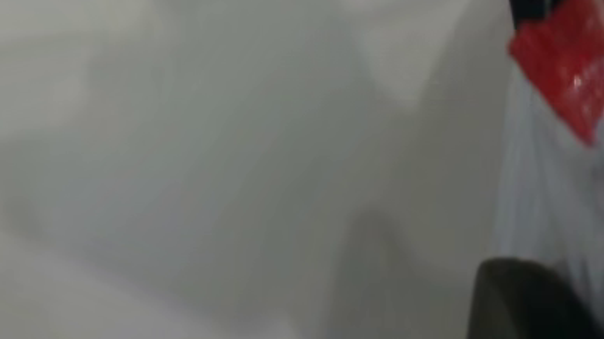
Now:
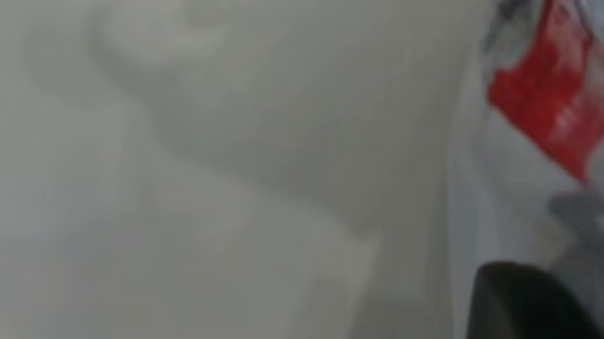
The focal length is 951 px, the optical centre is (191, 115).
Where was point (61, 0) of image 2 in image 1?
out of view
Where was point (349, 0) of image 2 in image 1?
[189, 20]
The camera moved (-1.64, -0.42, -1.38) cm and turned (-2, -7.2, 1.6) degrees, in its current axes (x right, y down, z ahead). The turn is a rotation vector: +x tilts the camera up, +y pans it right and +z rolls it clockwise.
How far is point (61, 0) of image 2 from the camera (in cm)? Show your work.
In image 1: out of view, so can't triangulate
Depth ≈ 35.2 cm
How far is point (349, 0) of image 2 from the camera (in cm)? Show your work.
In image 1: (189, 20)
Lens distortion: small
With the camera's turn undone = (189, 20) rotated by (2, 7.2, -1.6) degrees = (306, -16)
Shift in x = 306 - 349 = -43 px
Pixels from centre = 306 - 191 = 115 px
Depth = (focal length · move right - pixels from centre · move ahead) / shift = (951 · (-1.64) - 115 · (-1.38)) / (-43) = (-1559.64 - (-158.7)) / (-43) = -1400.94 / (-43) = 32.6 cm
